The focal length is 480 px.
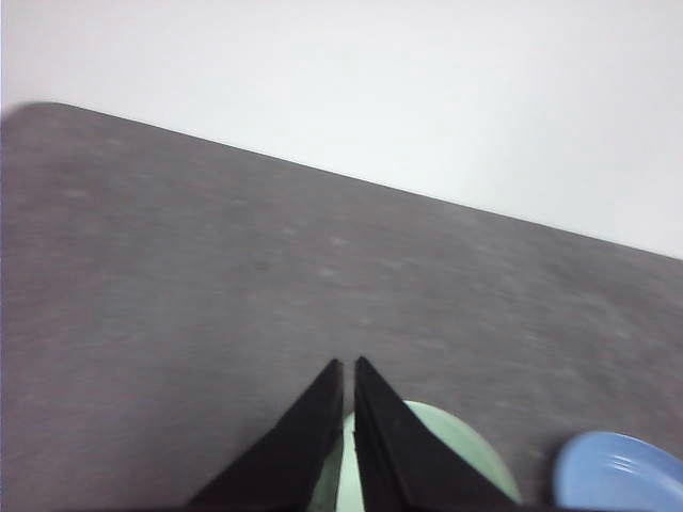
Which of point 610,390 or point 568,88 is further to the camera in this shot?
point 568,88

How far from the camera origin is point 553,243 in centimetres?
85.3

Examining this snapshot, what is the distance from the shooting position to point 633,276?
33.42 inches

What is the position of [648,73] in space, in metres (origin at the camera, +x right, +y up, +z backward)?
(0.459, 0.283, -0.747)

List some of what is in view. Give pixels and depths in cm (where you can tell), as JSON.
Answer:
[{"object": "blue plate", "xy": [614, 474], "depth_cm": 45.6}, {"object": "green bowl", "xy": [470, 450]}]

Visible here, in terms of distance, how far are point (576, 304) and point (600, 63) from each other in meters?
0.363

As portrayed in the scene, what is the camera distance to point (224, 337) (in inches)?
17.32

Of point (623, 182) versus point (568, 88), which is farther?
point (623, 182)

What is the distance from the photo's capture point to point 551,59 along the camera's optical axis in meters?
0.717

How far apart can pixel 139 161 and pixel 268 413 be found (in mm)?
403

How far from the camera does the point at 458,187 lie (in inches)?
32.92

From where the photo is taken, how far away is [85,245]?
47.7 cm

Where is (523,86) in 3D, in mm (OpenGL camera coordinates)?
(264, 258, -738)

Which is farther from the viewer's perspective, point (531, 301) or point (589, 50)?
point (589, 50)

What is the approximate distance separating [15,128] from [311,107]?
15.00 inches

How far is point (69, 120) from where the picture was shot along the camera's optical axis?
656mm

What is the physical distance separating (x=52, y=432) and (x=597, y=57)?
806 millimetres

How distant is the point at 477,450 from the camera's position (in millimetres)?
385
